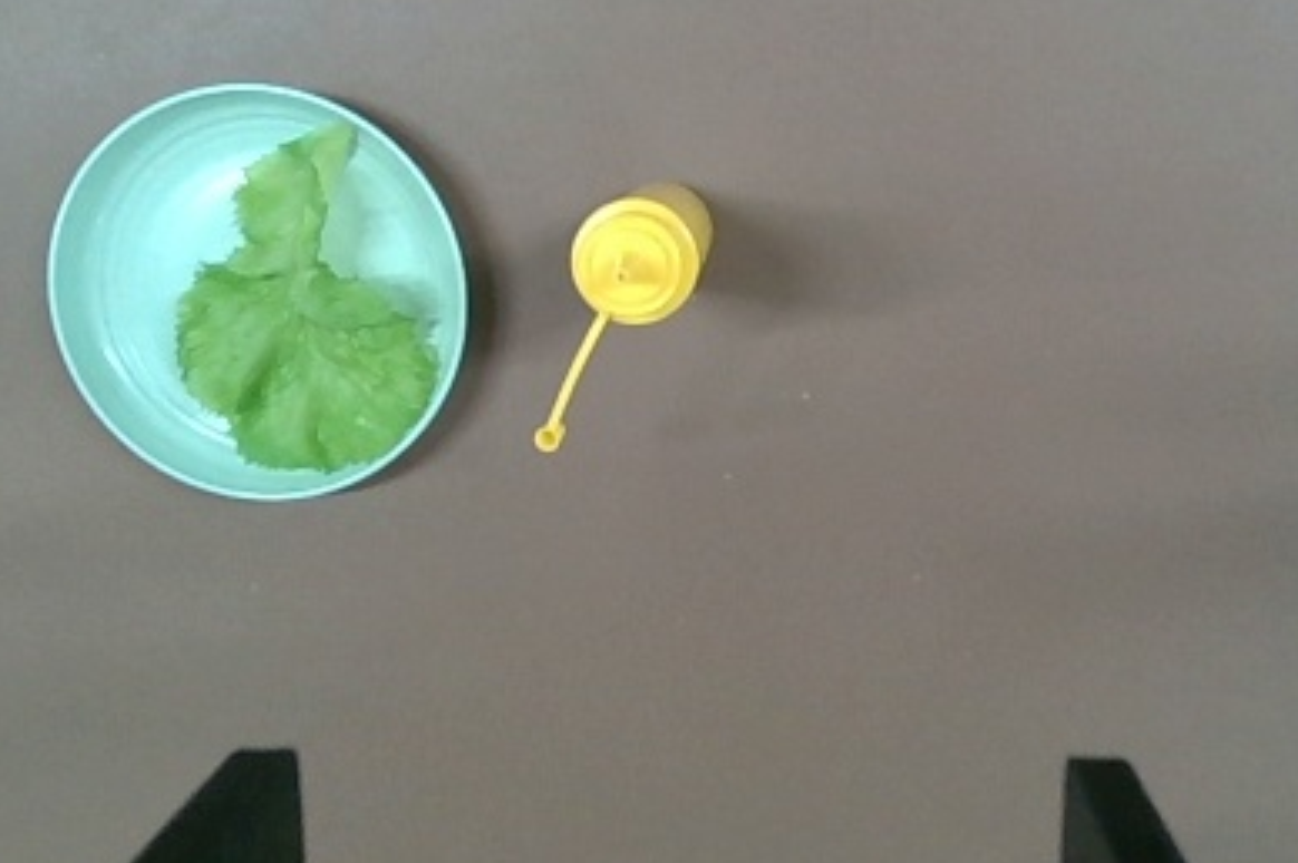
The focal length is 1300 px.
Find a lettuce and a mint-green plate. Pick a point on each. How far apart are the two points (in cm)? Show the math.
Lettuce: at (316, 376), depth ~ 62.2 cm
Mint-green plate: at (145, 212), depth ~ 61.9 cm
Gap in the image plane ~ 11.3 cm
Depth gap = 62.2 - 61.9 = 0.3 cm
Total distance = sqrt(gap in the image plane**2 + depth gap**2) = sqrt(11.3**2 + 0.3**2) = 11.3 cm
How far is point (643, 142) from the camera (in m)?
0.619
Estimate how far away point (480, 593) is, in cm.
65.8
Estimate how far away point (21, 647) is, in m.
0.667
